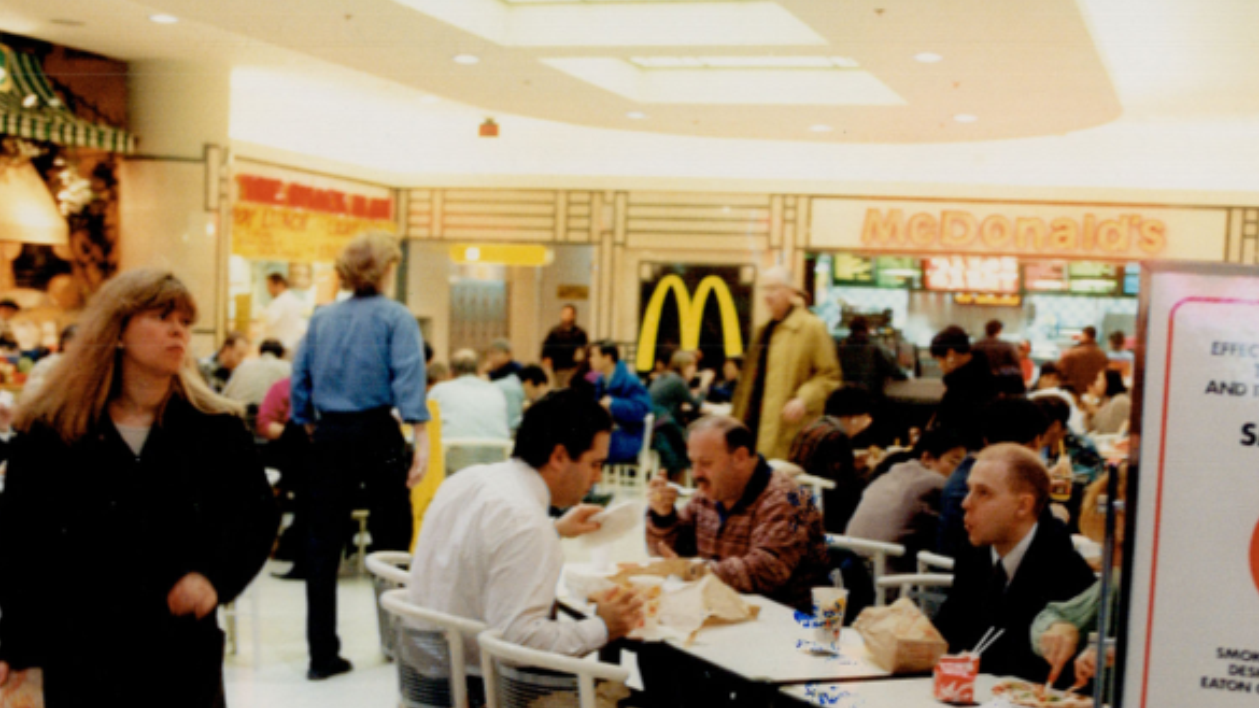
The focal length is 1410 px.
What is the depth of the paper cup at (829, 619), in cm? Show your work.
Endpoints: (830, 586), (830, 653)
Physical size: about 16.0 cm
Size in the image = 653 - 586 = 67 px
Depth = focal length * physical size / size in the image = 1410 * 16.0 / 67 = 336.7 cm
